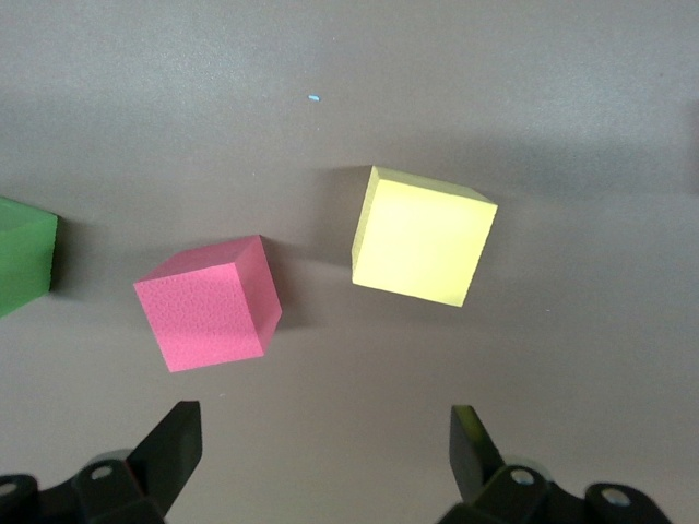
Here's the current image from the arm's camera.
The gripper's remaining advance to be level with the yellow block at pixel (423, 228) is 6.5 centimeters.
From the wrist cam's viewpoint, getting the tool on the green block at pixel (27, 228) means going up.
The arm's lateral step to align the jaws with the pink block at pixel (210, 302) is 7.0 centimeters left.
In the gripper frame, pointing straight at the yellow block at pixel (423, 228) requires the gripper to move up.
